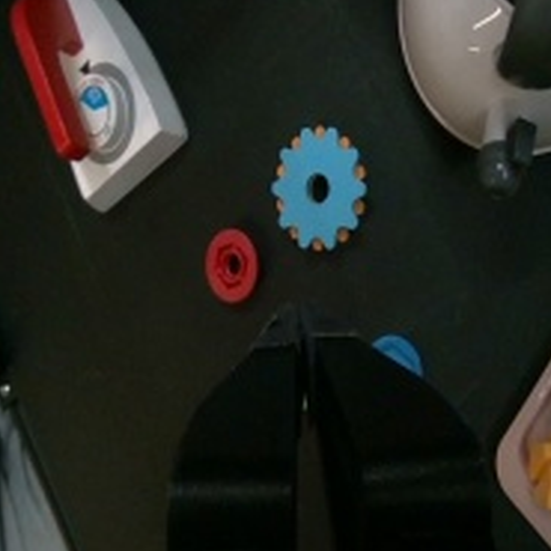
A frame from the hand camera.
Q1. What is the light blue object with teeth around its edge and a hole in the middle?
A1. A toy gear

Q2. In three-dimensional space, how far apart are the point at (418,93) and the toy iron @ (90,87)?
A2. I get 18.5 centimeters.

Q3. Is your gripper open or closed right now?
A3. Your gripper is closed, with its fingertips together.

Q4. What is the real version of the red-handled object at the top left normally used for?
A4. It is used to press wrinkles out of clothes.

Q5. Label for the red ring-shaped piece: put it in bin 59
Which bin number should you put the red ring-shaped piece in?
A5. Bin 59

